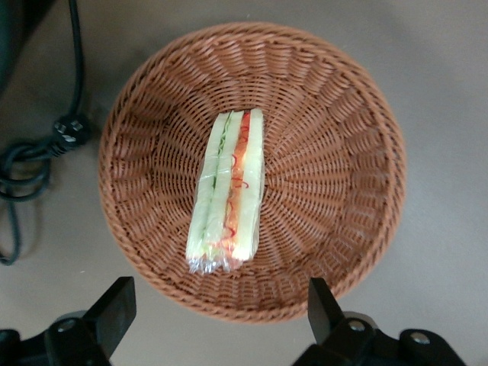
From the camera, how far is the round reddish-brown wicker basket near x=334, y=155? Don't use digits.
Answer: Thirty-one centimetres.
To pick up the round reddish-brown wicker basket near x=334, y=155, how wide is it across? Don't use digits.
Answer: Twenty-nine centimetres.
